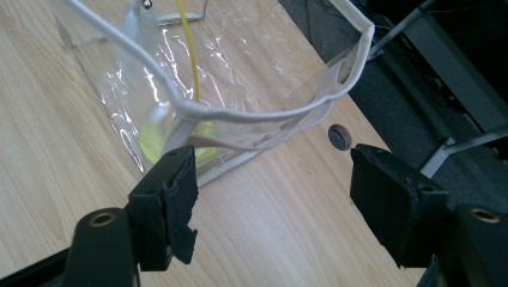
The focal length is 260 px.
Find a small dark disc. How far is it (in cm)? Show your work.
Position in the image: (339, 136)
Endpoints: (340, 124), (340, 150)
Size in the image = 150 - 124 = 26 px
Real size ≈ 4.6 cm
Depth = focal length * real size / size in the image = 260 * 4.6 / 26 = 46.0 cm
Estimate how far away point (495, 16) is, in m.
1.314
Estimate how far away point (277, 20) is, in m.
0.491
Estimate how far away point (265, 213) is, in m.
0.347
